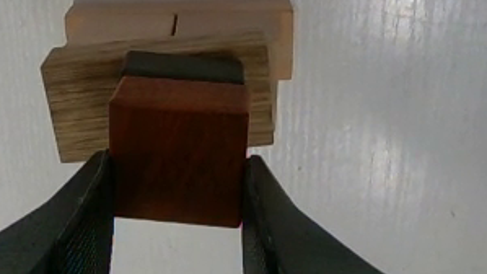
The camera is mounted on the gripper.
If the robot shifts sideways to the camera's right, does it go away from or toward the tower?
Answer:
Away from
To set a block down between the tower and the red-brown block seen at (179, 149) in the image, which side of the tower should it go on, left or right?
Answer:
Right
